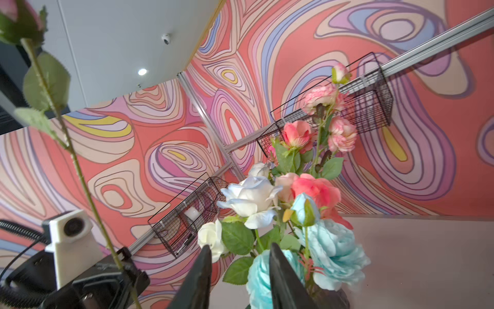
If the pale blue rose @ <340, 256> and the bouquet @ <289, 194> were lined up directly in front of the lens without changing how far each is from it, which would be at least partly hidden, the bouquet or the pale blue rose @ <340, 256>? the bouquet
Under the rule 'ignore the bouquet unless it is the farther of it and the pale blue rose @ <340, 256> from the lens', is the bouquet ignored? no
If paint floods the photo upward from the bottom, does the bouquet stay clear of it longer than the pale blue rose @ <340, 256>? yes
